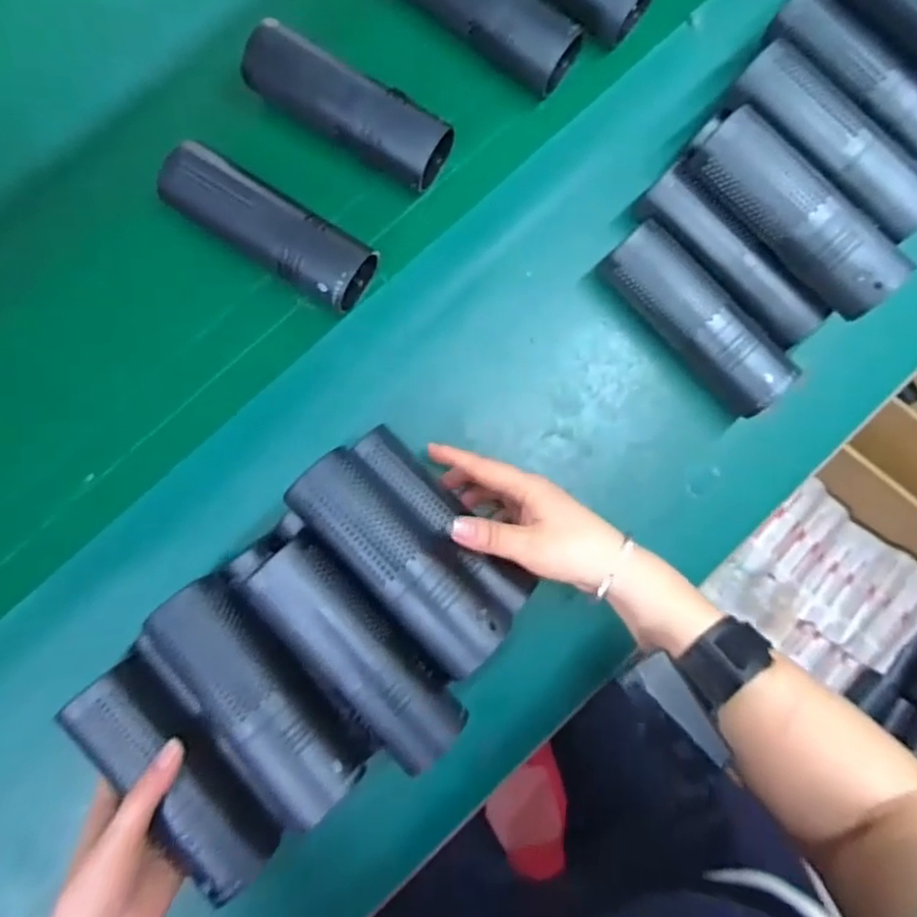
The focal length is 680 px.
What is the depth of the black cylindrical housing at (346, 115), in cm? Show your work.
Edge pixels: (245, 45), (442, 163)
Physical size: about 17.6 cm
Size in the image = sqrt((442 - 245)^2 + (163 - 45)^2) = 230 px
Depth = focal length * physical size / size in the image = 680 * 17.6 / 230 = 52.0 cm
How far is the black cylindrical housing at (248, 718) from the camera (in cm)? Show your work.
Edge pixels: (166, 602), (331, 810)
Physical size: about 16.6 cm
Size in the image = sqrt((331 - 166)^2 + (810 - 602)^2) = 265 px
Depth = focal length * physical size / size in the image = 680 * 16.6 / 265 = 42.6 cm
